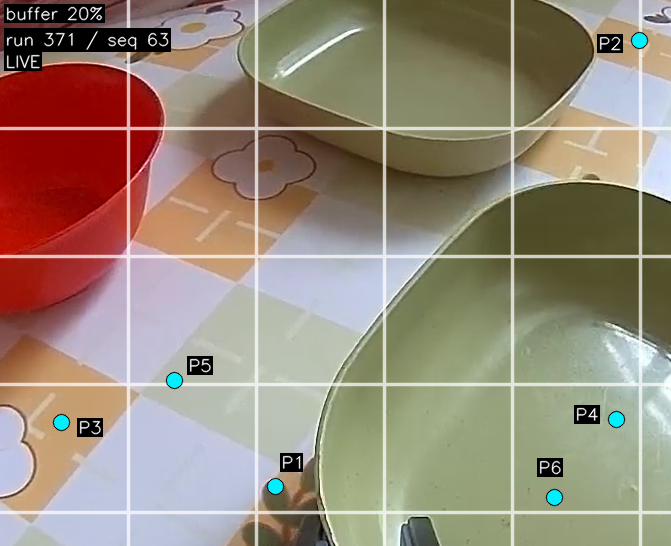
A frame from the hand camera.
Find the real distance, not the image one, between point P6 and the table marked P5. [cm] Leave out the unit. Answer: 12.9
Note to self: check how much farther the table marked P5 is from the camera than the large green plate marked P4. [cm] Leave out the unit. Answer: 5.5
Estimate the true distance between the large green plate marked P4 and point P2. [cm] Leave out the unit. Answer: 28.7
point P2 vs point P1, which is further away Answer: point P2
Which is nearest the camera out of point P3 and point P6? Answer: point P6
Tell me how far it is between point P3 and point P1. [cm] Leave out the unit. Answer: 7.6
